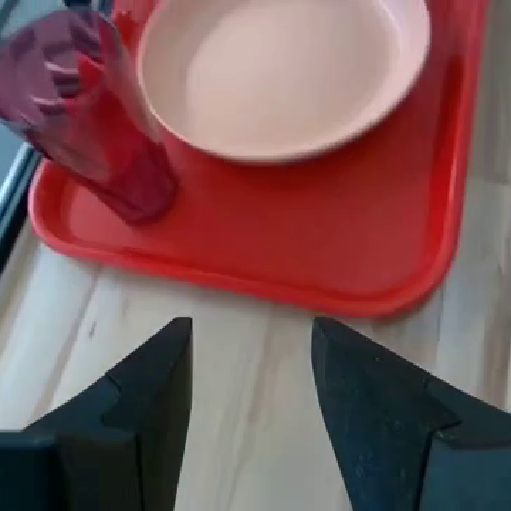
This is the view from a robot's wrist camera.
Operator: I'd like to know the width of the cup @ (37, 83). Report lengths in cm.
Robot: 7.5 cm.
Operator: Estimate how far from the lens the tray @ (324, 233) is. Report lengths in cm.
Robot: 36.1 cm.
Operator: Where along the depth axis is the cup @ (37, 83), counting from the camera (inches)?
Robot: 12.0 in.
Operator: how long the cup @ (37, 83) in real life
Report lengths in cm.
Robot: 13.4 cm.
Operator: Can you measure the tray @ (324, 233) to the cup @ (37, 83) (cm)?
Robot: 23.3 cm.
